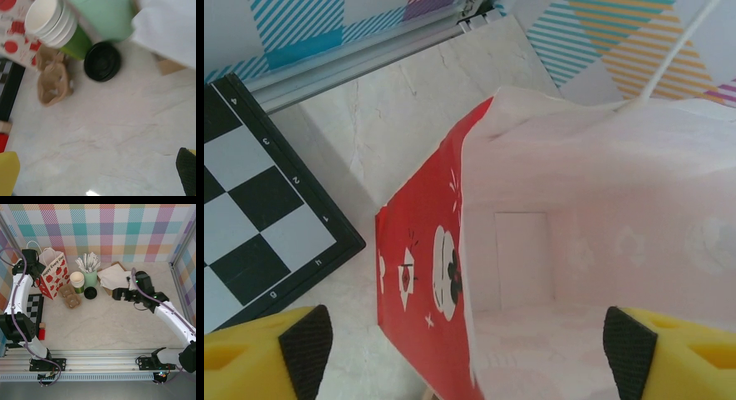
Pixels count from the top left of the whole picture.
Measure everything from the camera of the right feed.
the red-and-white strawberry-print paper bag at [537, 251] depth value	396 millimeters
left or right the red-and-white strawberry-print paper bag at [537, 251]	Right
